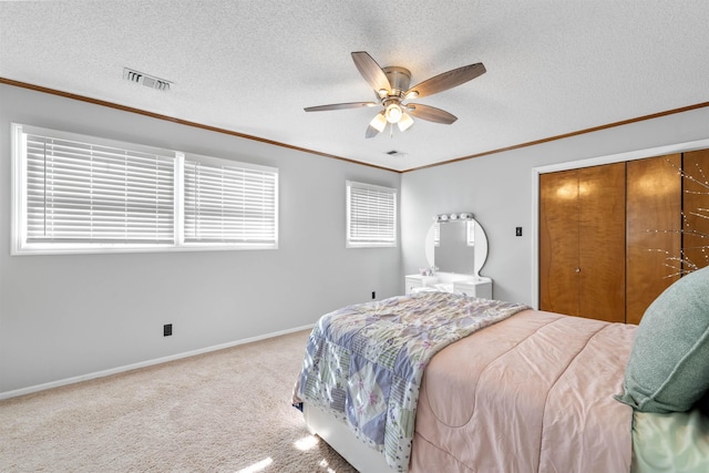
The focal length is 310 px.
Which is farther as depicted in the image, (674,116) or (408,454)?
(674,116)

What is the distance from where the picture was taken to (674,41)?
1896 mm

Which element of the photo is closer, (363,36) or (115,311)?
(363,36)

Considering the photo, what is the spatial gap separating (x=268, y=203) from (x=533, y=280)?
3427 mm

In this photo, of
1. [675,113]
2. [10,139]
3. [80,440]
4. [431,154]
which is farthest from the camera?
[431,154]

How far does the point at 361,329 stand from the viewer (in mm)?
1795

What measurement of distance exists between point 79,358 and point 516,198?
4.91 m

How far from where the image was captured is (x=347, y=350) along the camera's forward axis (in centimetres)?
173

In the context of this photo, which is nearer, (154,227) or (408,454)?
(408,454)

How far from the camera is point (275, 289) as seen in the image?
13.0ft

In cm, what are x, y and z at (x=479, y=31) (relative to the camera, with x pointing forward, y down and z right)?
(183, -120, 73)

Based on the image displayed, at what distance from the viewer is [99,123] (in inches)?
111

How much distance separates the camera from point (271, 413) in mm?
2260

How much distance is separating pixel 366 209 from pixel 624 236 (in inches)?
125

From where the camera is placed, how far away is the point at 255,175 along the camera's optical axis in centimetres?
380

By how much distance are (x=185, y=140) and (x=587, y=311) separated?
15.7 feet

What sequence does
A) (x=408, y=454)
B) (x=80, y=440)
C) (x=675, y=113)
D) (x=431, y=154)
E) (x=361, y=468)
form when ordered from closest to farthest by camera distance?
(x=408, y=454) < (x=361, y=468) < (x=80, y=440) < (x=675, y=113) < (x=431, y=154)

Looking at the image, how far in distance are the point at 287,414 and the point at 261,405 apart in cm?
24

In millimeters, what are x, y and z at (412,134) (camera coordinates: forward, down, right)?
(3619, -1178, 672)

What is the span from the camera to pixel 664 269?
3020 millimetres

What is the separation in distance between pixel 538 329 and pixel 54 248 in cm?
369

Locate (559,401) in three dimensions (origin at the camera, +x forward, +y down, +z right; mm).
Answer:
(1080, 569, 709)

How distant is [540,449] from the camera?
1058mm
